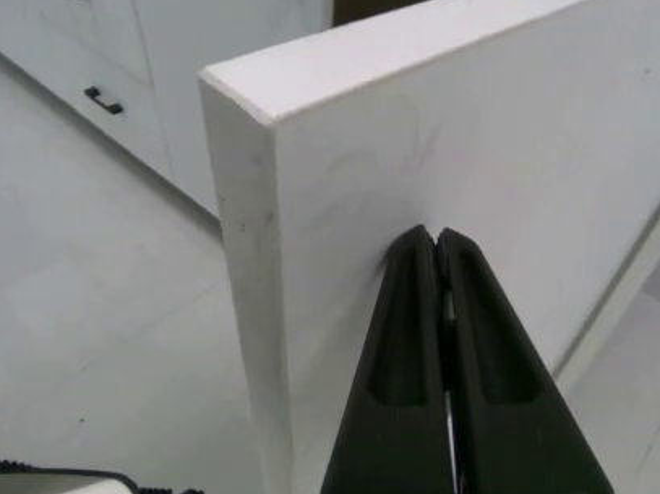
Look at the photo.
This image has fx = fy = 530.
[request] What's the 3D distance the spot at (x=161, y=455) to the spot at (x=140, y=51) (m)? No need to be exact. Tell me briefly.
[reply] ~0.68 m
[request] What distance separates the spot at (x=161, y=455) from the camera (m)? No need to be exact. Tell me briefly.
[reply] 0.80 m from the camera.
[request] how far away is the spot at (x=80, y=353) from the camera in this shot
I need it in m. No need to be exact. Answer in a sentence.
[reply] I'd estimate 0.92 m.
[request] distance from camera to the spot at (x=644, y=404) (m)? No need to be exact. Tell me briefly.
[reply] Maybe 0.84 m.
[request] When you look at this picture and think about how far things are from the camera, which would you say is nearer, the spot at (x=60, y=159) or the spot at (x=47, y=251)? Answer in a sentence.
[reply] The spot at (x=47, y=251) is closer to the camera.
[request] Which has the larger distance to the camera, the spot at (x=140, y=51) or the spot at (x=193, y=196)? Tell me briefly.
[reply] The spot at (x=193, y=196).
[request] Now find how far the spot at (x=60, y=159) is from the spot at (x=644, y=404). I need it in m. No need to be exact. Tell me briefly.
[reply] Best guess: 1.31 m.
